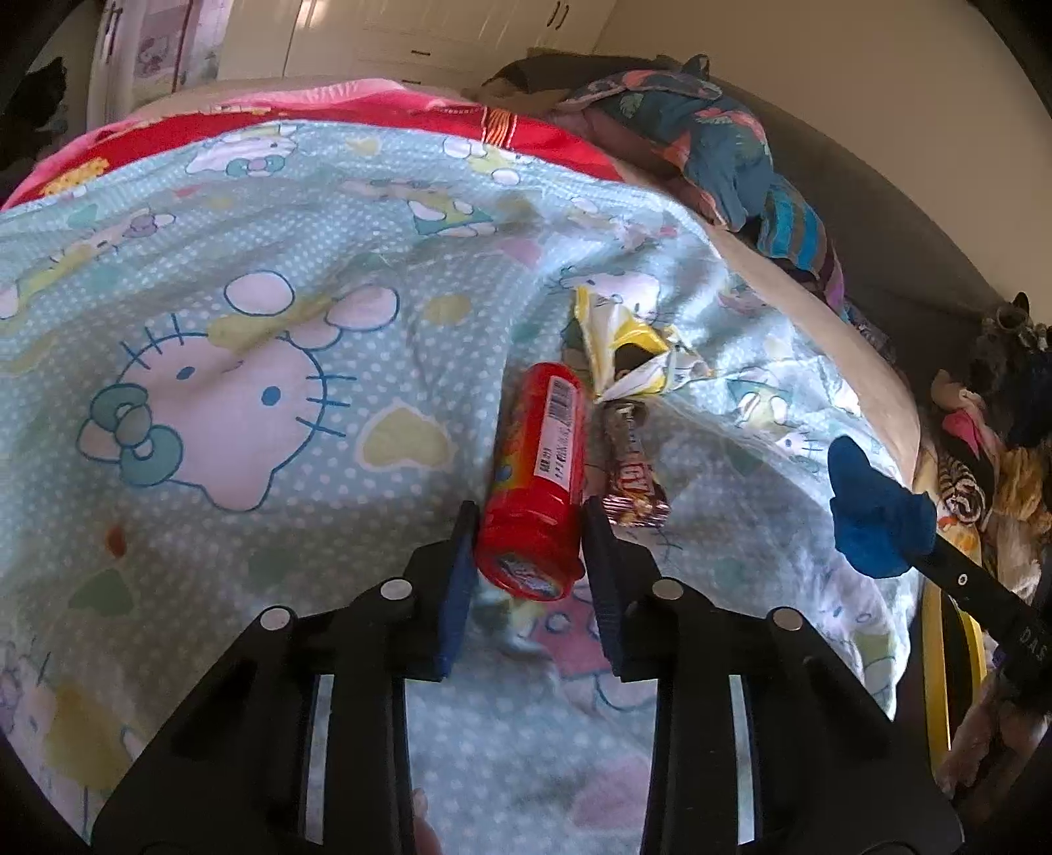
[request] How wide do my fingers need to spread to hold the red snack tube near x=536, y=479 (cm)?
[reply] About 2.8 centimetres.
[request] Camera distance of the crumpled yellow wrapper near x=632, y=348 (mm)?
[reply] About 224 millimetres.
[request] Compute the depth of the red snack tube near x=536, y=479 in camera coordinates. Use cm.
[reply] About 11.7 centimetres.
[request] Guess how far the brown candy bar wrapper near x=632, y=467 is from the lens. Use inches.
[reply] About 6.7 inches.
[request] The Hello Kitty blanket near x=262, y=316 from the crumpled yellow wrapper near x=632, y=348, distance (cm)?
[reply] About 19.0 centimetres.
